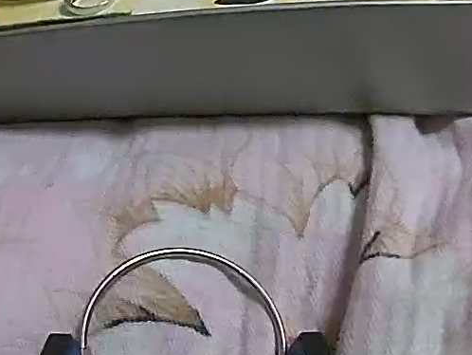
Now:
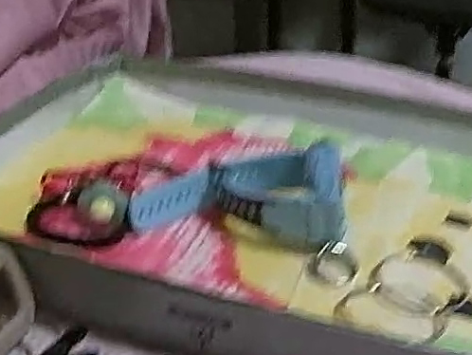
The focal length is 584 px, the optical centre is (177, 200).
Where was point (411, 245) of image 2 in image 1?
out of view
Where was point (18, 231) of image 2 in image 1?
out of view
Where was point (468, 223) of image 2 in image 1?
out of view
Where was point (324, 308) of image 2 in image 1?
hidden
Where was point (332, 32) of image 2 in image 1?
out of view
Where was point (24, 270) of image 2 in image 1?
out of view
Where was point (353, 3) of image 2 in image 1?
out of view
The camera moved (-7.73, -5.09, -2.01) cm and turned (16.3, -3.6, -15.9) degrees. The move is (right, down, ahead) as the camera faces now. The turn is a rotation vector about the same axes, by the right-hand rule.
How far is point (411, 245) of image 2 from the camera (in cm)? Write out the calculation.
Match in image 1: out of view, so can't triangulate
Estimated depth ≈ 27.3 cm
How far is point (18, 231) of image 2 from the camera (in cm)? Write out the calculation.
Match in image 1: out of view, so can't triangulate
Estimated depth ≈ 28.1 cm
